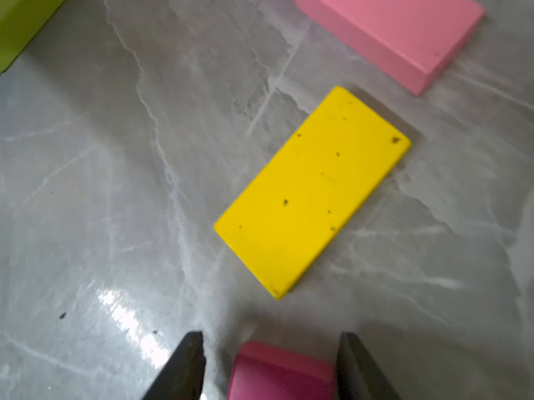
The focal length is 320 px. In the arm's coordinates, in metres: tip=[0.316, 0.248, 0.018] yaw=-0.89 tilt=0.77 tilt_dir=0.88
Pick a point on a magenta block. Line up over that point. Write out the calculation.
Magenta block: at (279, 397)
Where the gripper would land: (272, 352)
Gap right in the image ≈ 0.004 m
Gap up in the image ≈ -0.009 m
Image right, in the arm's axes = (cos(yaw), sin(yaw)) = (cos(-0.89), sin(-0.89)) = (0.629, -0.777)
Image up, in the arm's axes = (-sin(yaw), cos(yaw)) = (0.777, 0.629)
Move = gap right * image right + gap up * image up = 0.004 * (0.629, -0.777) + (-0.009) * (0.777, 0.629) = (-0.004, -0.009) m
New position = tip + move = (0.316, 0.248) + (-0.004, -0.009) = (0.312, 0.239) m
Length of the move = sqrt((-0.004)^2 + (-0.009)^2) = 0.010 m
Lined up before moving (within 0.02 m)? 0.010 < 0.02, so yes
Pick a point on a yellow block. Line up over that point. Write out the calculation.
Yellow block: at (311, 192)
Where the gripper would land: (272, 352)
Gap right in the image ≈ 0.014 m
Gap up in the image ≈ 0.044 m
Image right, in the arm's axes = (cos(yaw), sin(yaw)) = (cos(-0.89), sin(-0.89)) = (0.629, -0.777)
Image up, in the arm's axes = (-sin(yaw), cos(yaw)) = (0.777, 0.629)
Move = gap right * image right + gap up * image up = 0.014 * (0.629, -0.777) + 0.044 * (0.777, 0.629) = (0.043, 0.017) m
New position = tip + move = (0.316, 0.248) + (0.043, 0.017) = (0.359, 0.265) m
Length of the move = sqrt(0.043^2 + 0.017^2) = 0.046 m
Lined up before moving (within 0.02 m)? 0.046 >= 0.02, so no
